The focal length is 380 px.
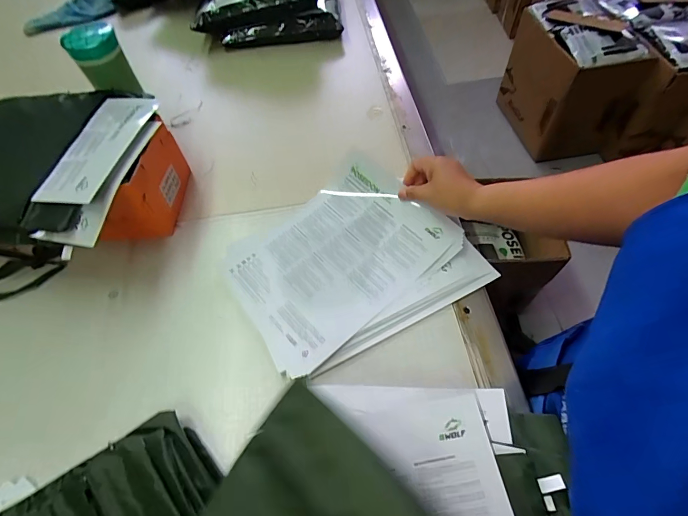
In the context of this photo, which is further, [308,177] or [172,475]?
[308,177]

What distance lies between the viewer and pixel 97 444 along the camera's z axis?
43.5cm

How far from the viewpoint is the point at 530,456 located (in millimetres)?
333

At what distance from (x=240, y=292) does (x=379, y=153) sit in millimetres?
462

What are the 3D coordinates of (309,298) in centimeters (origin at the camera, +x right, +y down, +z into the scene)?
(-4.6, 5.3, 49.8)

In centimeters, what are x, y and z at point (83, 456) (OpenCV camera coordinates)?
(-30.3, 23.0, 43.6)

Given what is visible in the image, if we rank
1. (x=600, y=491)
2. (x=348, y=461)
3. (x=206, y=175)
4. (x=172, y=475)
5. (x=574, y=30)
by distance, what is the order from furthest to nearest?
(x=574, y=30) > (x=206, y=175) > (x=172, y=475) > (x=348, y=461) > (x=600, y=491)

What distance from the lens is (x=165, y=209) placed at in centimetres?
55.7

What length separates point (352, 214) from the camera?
0.566 meters

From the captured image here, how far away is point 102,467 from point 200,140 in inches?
23.40

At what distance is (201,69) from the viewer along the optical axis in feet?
2.643

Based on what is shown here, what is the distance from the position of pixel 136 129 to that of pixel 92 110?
11.0cm

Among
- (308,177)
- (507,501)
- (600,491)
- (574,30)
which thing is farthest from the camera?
(574,30)

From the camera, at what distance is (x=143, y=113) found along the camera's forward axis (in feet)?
1.764

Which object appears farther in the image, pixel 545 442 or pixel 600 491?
pixel 545 442

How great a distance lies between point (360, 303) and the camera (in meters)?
0.492

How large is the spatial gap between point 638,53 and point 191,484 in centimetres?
225.0

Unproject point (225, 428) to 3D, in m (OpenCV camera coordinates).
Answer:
(-0.135, 0.193, 0.426)

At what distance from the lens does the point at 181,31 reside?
77.4 cm

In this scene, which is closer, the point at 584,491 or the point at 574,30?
the point at 584,491

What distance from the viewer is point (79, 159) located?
0.481m

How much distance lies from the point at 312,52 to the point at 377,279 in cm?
64.2

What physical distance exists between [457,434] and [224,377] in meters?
0.271
